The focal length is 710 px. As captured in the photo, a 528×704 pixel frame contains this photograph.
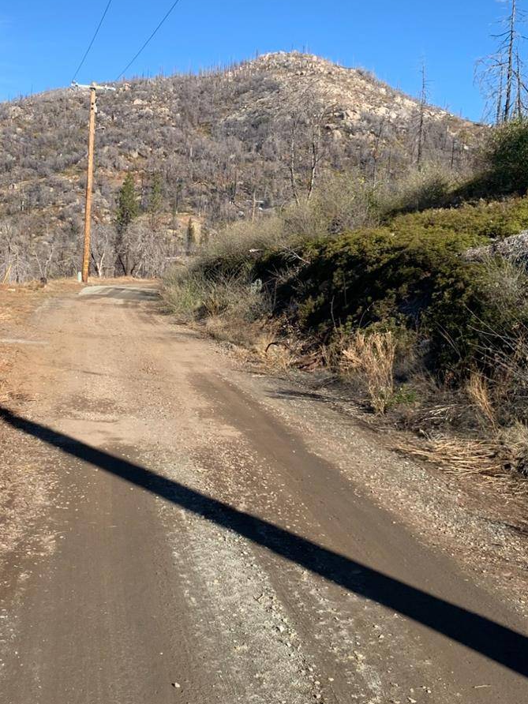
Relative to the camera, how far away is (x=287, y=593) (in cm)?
400

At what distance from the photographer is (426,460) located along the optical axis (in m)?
6.88

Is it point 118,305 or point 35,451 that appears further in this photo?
point 118,305

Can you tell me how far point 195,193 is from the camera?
68.3 metres

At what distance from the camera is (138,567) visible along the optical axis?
416 cm

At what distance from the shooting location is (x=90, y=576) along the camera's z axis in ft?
13.1

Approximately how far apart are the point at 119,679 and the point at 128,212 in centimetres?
4989

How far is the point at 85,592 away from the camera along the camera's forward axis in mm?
3819

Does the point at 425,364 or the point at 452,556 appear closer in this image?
the point at 452,556

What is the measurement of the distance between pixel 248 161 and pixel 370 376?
212 ft

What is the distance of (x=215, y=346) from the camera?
47.1 ft

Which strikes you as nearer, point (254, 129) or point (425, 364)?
point (425, 364)

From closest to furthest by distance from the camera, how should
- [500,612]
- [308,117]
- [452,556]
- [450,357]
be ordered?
[500,612], [452,556], [450,357], [308,117]

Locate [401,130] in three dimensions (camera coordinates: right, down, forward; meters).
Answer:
(14.12, -22.92, 73.04)

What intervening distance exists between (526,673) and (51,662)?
2.18 meters

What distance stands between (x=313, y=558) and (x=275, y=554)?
24cm

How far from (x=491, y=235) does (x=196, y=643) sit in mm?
11144

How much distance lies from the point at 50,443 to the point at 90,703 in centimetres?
383

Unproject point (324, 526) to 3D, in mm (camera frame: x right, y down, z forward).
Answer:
(421, 1219, 5036)

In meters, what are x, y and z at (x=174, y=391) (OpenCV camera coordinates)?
(-1.20, 0.51, 9.35)

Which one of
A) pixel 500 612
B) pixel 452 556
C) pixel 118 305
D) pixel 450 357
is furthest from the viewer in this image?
pixel 118 305

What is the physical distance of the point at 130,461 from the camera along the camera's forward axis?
6.14m

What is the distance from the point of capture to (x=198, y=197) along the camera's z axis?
6768cm
